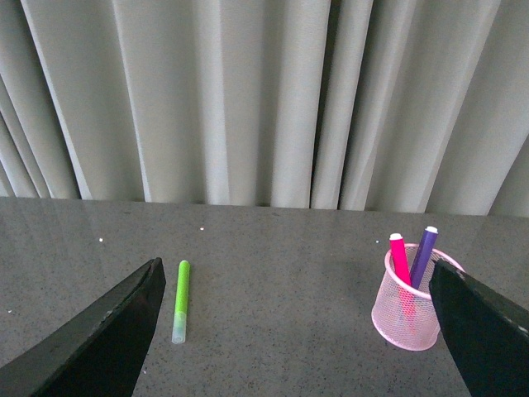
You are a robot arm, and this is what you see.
What vertical jog, in the end effector's frame, puts the fingertips in line with the lime-green marker? Round it.
=> 10 inches down
How far does the hand need to go straight ahead to be even with the purple pen? Round it.
=> ~9 inches
the depth at the lime-green marker? Round it.
=> ~18 inches
Is the lime-green marker sitting left or right of the fingertips?
=> Left
